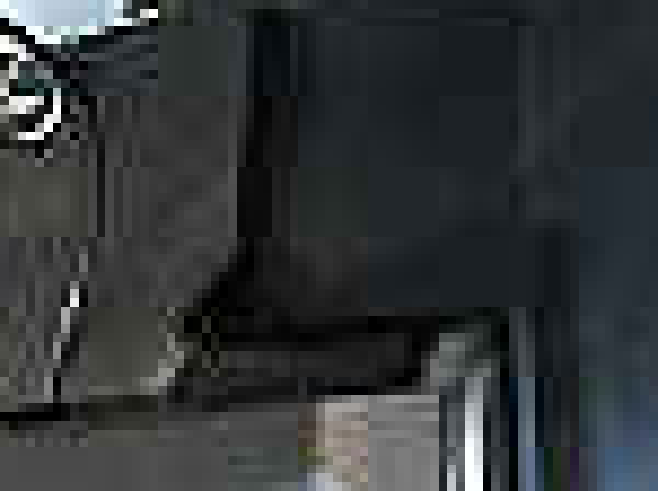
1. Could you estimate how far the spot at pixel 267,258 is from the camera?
Depth: 518 millimeters.
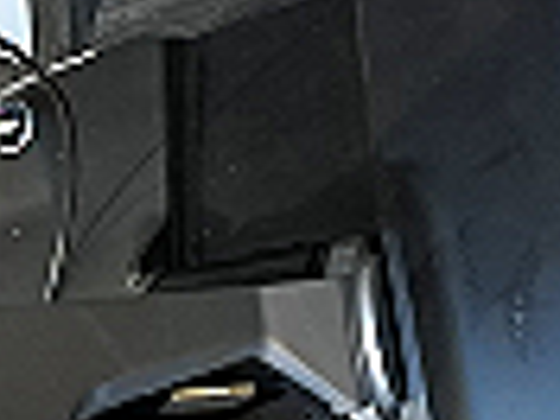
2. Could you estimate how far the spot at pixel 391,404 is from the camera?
Depth: 327 millimeters.
